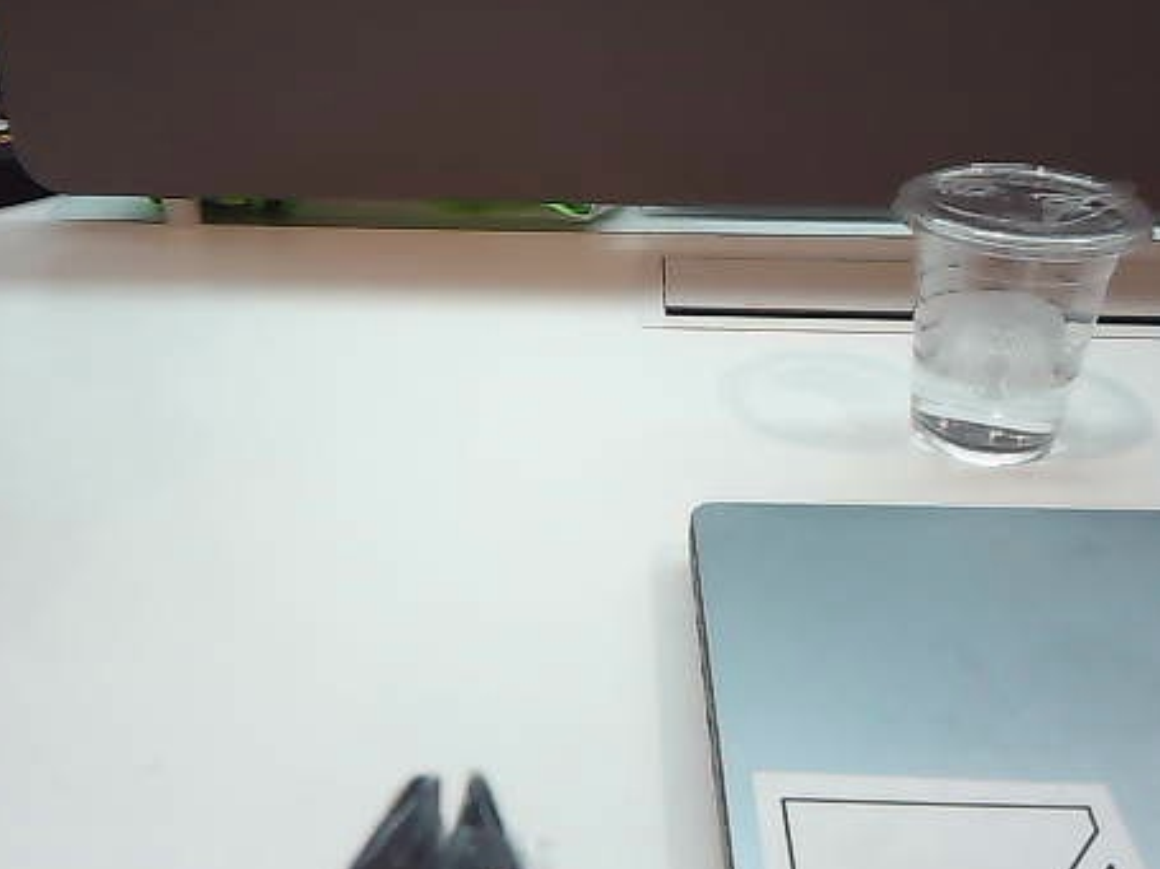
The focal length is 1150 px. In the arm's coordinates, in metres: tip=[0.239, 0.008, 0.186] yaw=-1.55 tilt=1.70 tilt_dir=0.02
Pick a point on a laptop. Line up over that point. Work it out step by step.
Laptop: at (1018, 737)
Where the gripper would land: below the picture
Gap right in the picture: about 0.129 m
Gap up in the picture: about 0.179 m
Picture right, in the arm's axes = (cos(yaw), sin(yaw)) = (cos(-1.55), sin(-1.55)) = (0.021, -1.000)
Picture up, in the arm's axes = (-sin(yaw), cos(yaw)) = (1.000, 0.021)
Move = gap right * picture right + gap up * picture up = 0.129 * (0.021, -1.000) + 0.179 * (1.000, 0.021) = (0.182, -0.125) m
New position = tip + move = (0.239, 0.008) + (0.182, -0.125) = (0.421, -0.117) m
Length of the move = sqrt(0.182^2 + (-0.125)^2) = 0.221 m
Lined up before moving (within 0.02 m)? 0.221 >= 0.02, so no
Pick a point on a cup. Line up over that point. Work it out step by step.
Cup: at (1018, 243)
Where the gripper would land: below the picture
Gap right in the picture: about 0.175 m
Gap up in the picture: about 0.344 m
Picture right, in the arm's axes = (cos(yaw), sin(yaw)) = (cos(-1.55), sin(-1.55)) = (0.021, -1.000)
Picture up, in the arm's axes = (-sin(yaw), cos(yaw)) = (1.000, 0.021)
Move = gap right * picture right + gap up * picture up = 0.175 * (0.021, -1.000) + 0.344 * (1.000, 0.021) = (0.348, -0.168) m
New position = tip + move = (0.239, 0.008) + (0.348, -0.168) = (0.587, -0.160) m
Length of the move = sqrt(0.348^2 + (-0.168)^2) = 0.386 m
Lined up before moving (within 0.02 m)? 0.386 >= 0.02, so no
